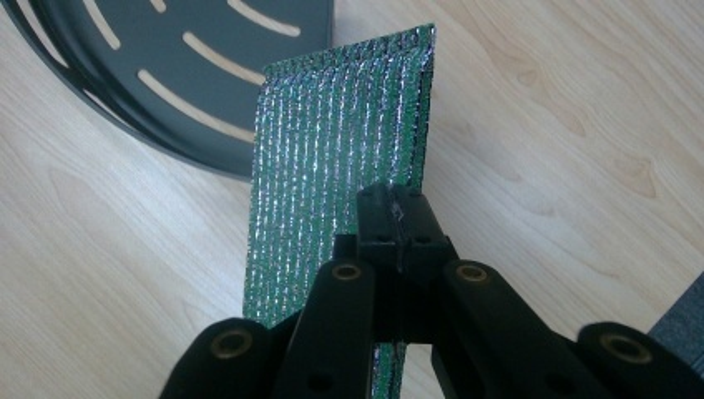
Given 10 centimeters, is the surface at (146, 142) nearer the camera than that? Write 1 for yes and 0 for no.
0
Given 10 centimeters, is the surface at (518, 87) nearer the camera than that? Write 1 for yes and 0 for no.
0
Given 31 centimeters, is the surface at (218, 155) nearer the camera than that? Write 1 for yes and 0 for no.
1
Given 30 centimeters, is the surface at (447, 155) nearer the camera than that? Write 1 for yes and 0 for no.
1
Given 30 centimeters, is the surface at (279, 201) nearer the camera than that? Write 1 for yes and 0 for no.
1
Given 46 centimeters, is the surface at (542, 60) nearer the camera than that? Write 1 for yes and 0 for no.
1
